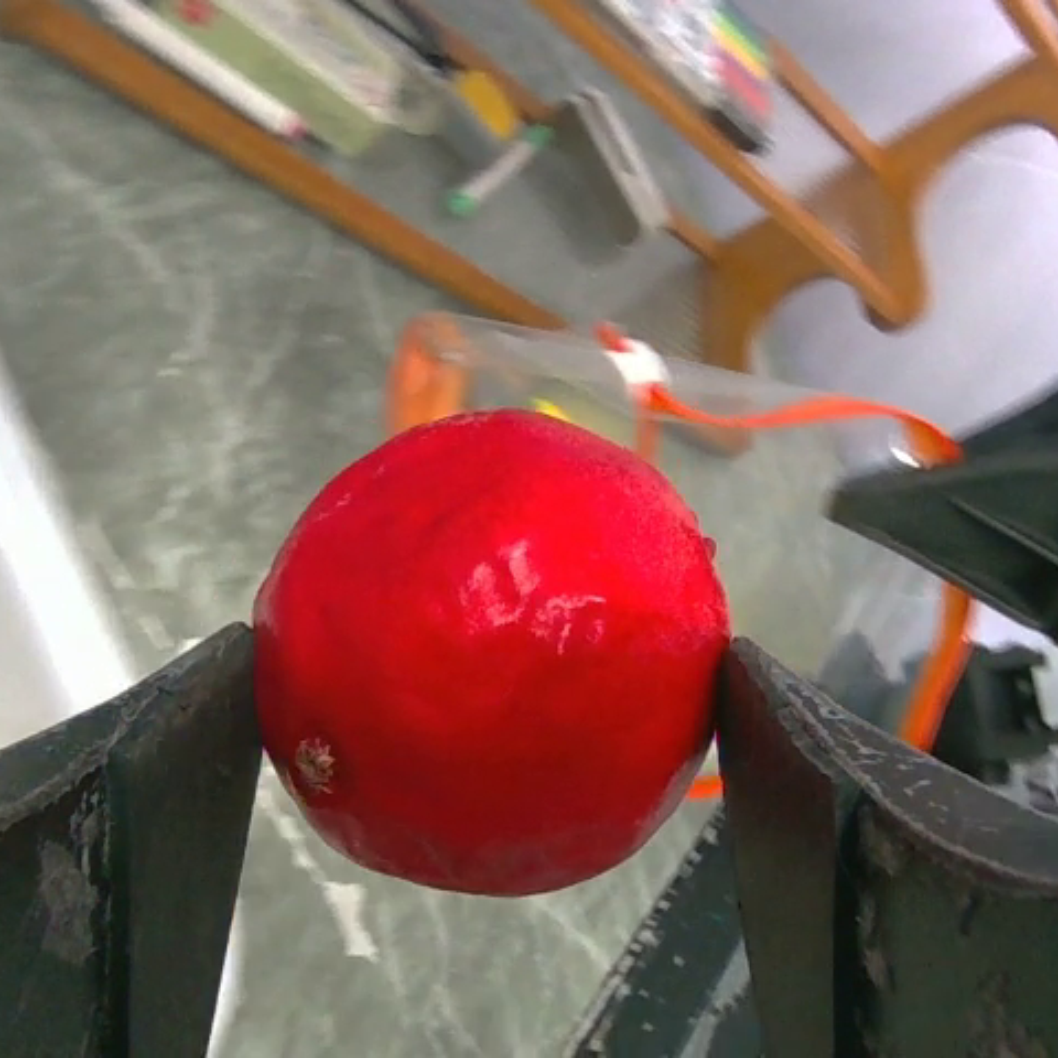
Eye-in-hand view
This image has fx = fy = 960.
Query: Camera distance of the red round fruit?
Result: That's 11.8 centimeters.
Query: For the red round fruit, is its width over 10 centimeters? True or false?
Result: false
